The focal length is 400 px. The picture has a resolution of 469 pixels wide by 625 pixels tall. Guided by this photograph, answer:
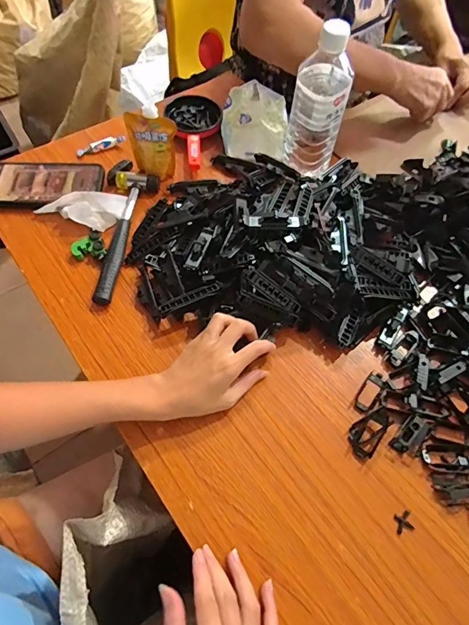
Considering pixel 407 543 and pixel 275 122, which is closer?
pixel 407 543

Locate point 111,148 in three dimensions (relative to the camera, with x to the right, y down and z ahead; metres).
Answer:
(-0.196, -0.262, 0.642)

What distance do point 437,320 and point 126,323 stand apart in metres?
0.383

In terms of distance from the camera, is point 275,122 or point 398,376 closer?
point 398,376

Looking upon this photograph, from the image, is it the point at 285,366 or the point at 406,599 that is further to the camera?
the point at 285,366

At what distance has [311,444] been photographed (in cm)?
43.0

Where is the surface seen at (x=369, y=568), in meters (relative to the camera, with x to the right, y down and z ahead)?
(0.125, 0.239, 0.374)

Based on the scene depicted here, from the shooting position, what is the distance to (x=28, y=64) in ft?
4.244

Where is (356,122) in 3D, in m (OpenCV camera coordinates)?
(0.212, -0.331, 0.700)

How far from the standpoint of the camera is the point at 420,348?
1.582ft

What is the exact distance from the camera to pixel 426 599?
0.364 meters

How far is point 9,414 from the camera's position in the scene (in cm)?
34.6

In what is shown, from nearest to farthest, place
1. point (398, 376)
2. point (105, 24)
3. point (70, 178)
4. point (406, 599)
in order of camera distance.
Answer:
point (406, 599)
point (398, 376)
point (70, 178)
point (105, 24)

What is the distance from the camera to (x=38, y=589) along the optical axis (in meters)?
0.458

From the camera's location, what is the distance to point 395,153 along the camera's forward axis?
0.675 m

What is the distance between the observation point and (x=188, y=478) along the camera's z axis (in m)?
0.405

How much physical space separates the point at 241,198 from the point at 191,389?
0.268 meters

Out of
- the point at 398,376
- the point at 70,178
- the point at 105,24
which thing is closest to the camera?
the point at 398,376

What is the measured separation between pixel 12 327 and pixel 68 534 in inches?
38.52

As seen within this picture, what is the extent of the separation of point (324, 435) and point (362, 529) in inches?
3.65

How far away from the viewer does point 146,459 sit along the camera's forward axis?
0.410 m

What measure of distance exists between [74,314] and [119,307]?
0.056m

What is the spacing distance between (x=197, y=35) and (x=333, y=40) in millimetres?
731
